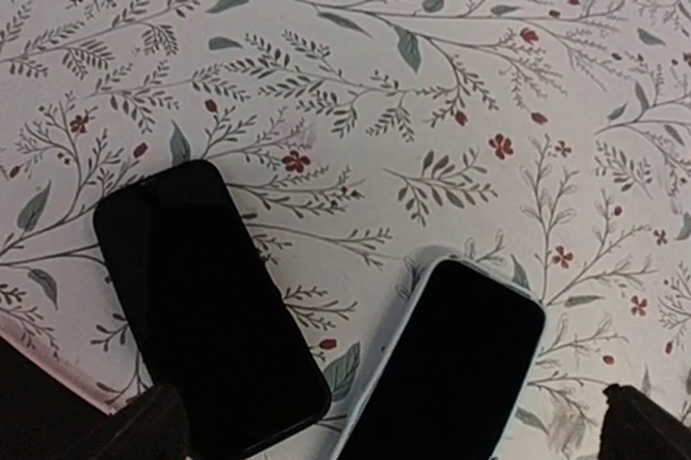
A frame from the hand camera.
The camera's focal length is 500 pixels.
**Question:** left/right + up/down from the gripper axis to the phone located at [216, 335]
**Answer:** 0.083 m left / 0.080 m down

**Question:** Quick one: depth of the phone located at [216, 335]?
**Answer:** 0.220 m

